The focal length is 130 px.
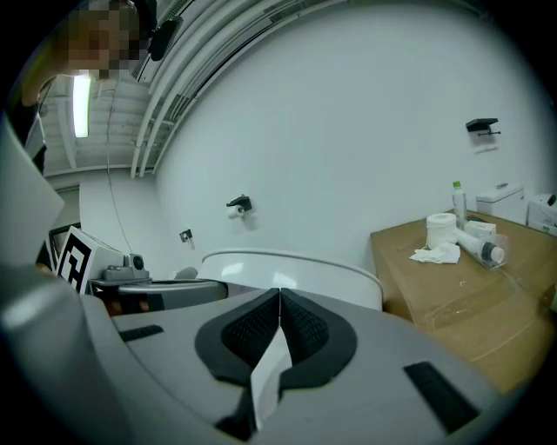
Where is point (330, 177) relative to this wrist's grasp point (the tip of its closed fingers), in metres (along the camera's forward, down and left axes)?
(0.575, -0.305, -0.287)

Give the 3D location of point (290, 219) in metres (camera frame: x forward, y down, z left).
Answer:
(0.846, -0.023, -0.067)

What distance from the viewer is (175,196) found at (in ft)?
5.220

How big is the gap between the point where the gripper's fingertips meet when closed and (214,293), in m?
0.064

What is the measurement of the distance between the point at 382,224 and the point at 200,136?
1.754 m

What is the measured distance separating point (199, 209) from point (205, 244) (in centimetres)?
40.4

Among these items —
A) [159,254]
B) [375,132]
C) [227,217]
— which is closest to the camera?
[375,132]

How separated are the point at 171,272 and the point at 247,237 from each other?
211.6cm

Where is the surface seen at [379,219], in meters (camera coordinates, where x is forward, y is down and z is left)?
(0.601, -0.019, -0.527)

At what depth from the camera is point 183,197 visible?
1473 millimetres

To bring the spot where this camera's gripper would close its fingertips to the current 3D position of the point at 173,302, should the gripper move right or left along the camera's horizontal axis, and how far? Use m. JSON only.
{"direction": "left", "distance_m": 0.091}

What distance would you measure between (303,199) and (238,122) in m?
0.820

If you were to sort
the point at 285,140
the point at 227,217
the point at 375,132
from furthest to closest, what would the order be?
the point at 227,217
the point at 285,140
the point at 375,132

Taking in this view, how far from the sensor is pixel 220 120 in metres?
0.959

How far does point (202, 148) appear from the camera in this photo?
1.133 metres

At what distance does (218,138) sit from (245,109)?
368 millimetres

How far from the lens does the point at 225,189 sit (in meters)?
1.066

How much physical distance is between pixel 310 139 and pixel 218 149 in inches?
32.79

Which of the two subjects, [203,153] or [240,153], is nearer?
[240,153]

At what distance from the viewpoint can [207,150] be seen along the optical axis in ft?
3.601

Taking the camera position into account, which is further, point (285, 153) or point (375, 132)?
point (285, 153)

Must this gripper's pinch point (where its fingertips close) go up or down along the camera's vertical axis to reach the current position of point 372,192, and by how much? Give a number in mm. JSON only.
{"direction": "up", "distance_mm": 213}

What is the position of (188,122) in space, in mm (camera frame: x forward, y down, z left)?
(1205, -1275, 1152)

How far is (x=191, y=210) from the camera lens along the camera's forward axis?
1.411 m

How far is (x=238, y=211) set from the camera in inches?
36.68

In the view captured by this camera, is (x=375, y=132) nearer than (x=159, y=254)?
Yes

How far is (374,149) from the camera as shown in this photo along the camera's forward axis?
1.777ft
